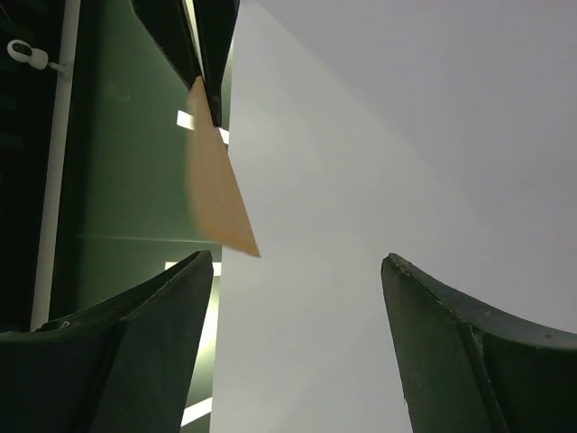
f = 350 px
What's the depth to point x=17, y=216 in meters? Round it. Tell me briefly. I'd estimate 1.7 meters.
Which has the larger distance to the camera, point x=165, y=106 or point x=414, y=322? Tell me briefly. Point x=165, y=106 is further.
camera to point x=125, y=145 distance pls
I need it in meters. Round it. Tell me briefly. Point x=125, y=145 sits about 1.6 meters away.
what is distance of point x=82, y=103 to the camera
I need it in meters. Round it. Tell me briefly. About 1.8 meters.
